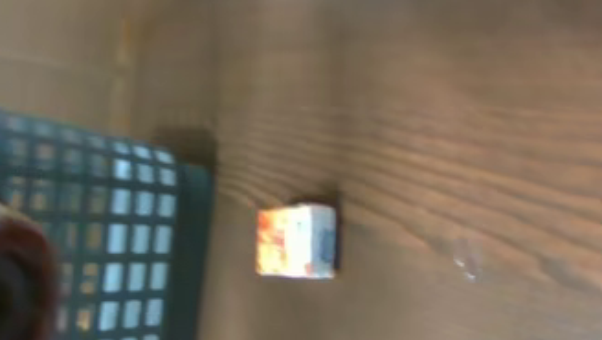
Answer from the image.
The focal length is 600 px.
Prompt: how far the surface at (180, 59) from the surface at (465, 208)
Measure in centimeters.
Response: approx. 50.6 cm

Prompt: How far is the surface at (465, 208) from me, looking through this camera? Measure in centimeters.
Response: approx. 35.2 cm

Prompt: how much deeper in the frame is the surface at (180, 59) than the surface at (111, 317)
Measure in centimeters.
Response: approx. 19.2 cm

